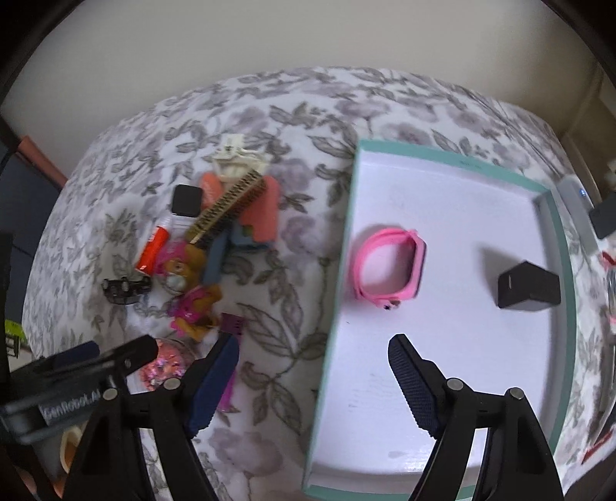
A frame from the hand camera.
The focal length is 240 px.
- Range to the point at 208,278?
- roughly 18.5 centimetres
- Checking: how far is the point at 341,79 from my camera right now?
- roughly 28.2 centimetres
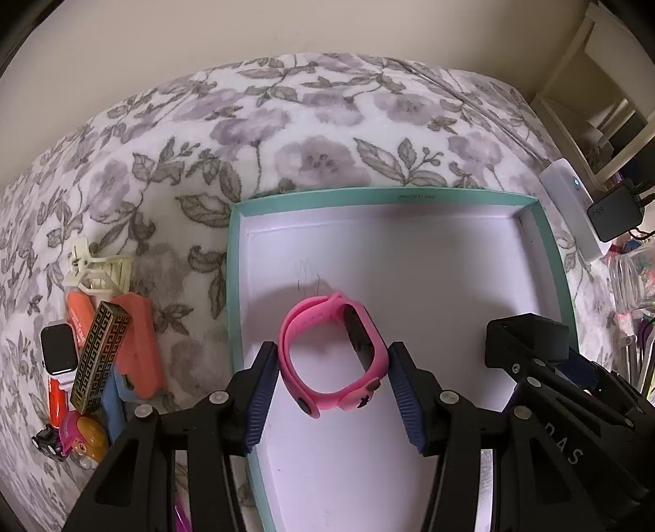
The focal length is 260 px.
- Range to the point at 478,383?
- roughly 14.0 centimetres
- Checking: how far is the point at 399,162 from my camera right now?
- roughly 19.7 centimetres
